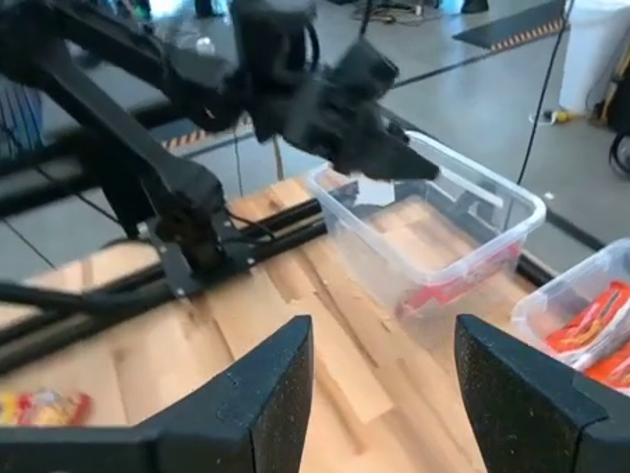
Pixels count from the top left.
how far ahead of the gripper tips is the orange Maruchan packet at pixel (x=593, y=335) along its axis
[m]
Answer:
Still 0.273 m.
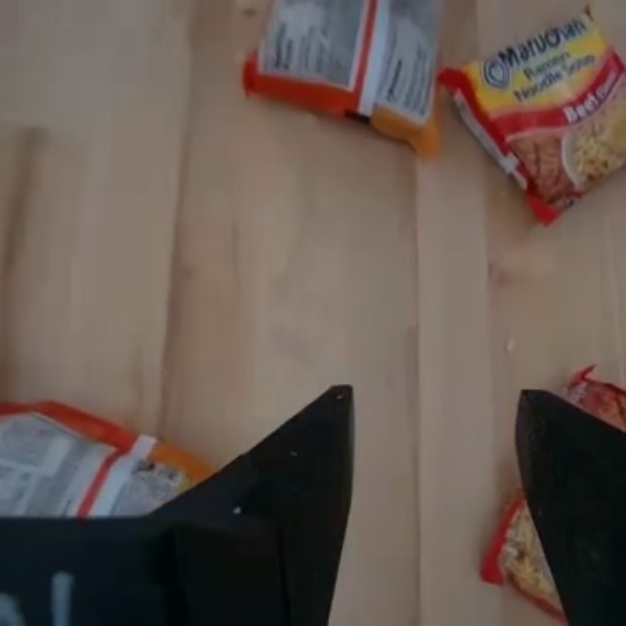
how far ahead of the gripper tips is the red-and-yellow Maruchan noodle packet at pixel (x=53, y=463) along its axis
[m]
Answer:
Still 0.102 m.
